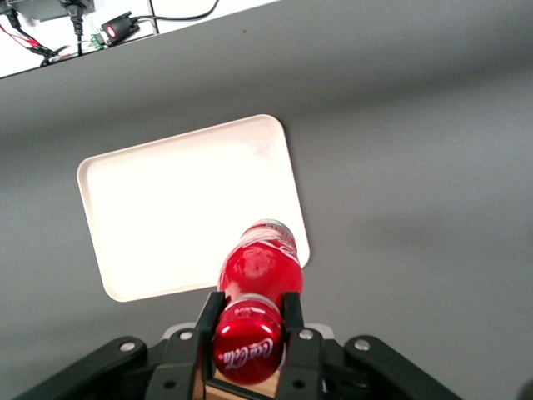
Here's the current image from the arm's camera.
Query: How must the bottle @ column 261, row 270 translate in the camera frame (left/right, up/down, forward/back) to arrive where the red cap @ column 248, row 335 is? A rough figure will do.
Result: Left by 0 inches, down by 1 inch, back by 2 inches
Query: Is the 1.5 inches finger gap wide enough to fit the red cap @ column 248, row 335?
[A] Yes
[B] No
Result: [A] Yes
